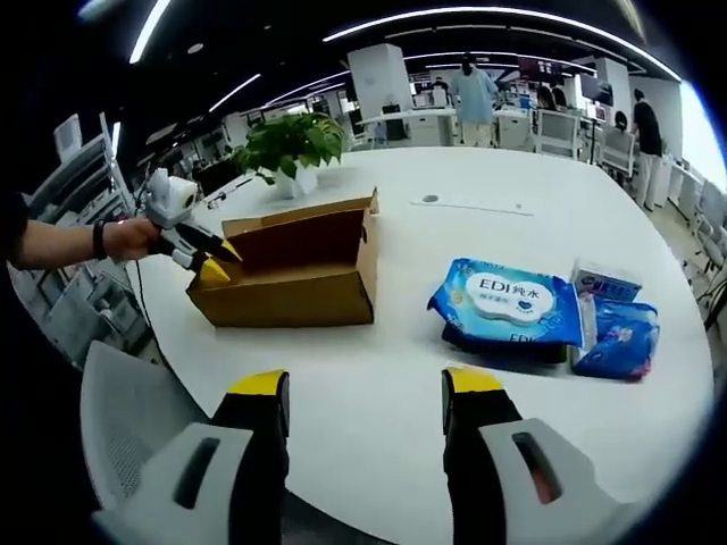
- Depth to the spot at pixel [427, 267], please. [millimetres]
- about 365mm
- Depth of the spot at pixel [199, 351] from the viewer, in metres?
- about 0.322m
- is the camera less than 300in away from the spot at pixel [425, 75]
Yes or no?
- yes
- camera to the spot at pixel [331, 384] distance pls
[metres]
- about 0.249m
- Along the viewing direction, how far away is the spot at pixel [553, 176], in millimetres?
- about 543mm
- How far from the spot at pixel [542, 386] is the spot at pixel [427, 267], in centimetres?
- about 24.3cm
